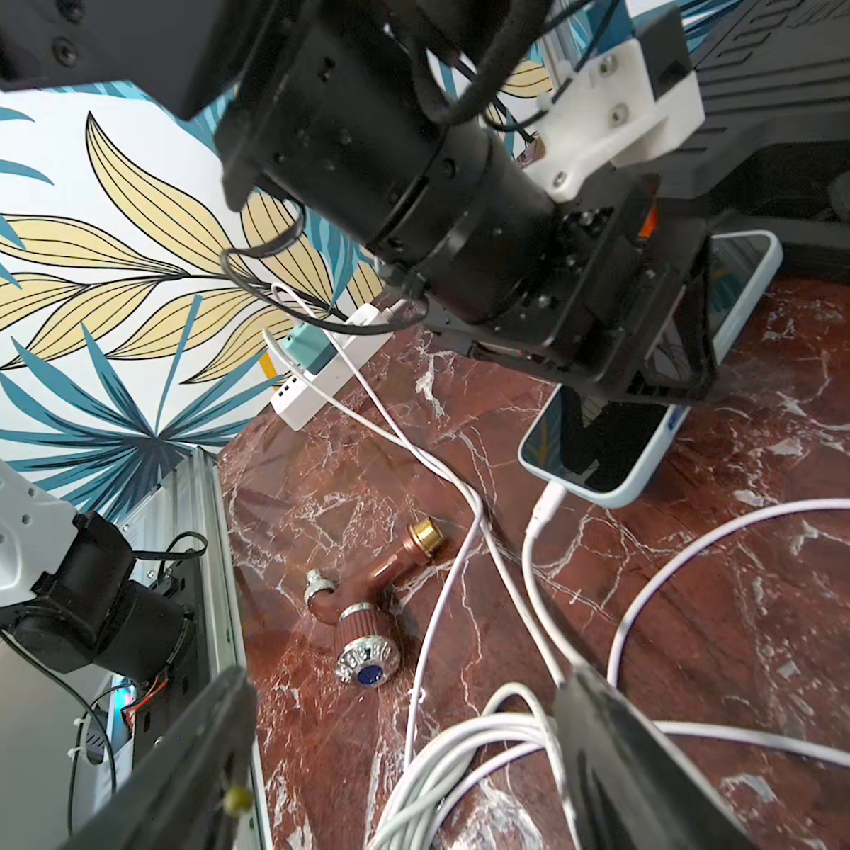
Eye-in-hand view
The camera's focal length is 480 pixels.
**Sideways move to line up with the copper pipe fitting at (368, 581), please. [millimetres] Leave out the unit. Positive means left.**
26

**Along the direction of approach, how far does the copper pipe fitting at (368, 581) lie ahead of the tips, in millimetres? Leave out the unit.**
178

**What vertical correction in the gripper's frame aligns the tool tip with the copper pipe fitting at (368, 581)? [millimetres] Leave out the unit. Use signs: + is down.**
147

